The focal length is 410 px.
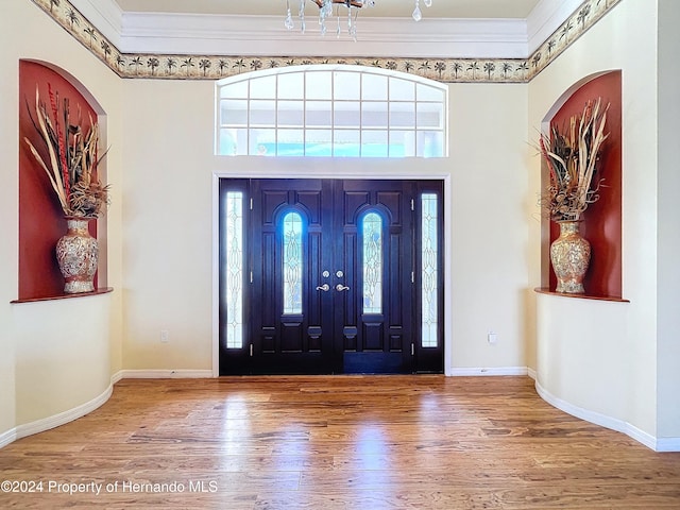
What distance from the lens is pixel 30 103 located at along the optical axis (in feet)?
9.97

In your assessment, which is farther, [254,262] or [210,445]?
[254,262]

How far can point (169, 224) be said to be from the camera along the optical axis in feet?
13.8

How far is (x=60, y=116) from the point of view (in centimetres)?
327

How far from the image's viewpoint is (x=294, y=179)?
427 cm

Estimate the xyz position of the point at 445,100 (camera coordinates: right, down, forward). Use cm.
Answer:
(113, -165, 435)

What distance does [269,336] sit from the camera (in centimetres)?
430

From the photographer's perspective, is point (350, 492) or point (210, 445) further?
point (210, 445)

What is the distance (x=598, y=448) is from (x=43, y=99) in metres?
4.79

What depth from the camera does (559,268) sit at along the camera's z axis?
3.43m

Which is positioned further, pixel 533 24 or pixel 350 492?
pixel 533 24

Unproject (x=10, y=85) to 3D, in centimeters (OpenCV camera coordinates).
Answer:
(-227, -117, 281)

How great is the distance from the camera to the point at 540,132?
406cm

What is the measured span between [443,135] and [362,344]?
7.86ft

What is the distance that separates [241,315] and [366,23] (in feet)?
10.7

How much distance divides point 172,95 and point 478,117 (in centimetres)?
319

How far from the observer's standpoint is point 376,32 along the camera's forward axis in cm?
420

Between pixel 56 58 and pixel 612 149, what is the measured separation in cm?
442

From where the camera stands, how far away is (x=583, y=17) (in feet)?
11.2

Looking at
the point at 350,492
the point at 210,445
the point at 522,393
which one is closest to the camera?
the point at 350,492

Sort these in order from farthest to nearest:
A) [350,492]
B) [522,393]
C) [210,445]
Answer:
[522,393] → [210,445] → [350,492]

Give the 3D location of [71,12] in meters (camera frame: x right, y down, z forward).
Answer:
(-2.27, -2.05, 3.45)

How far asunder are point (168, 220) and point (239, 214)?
0.72 m
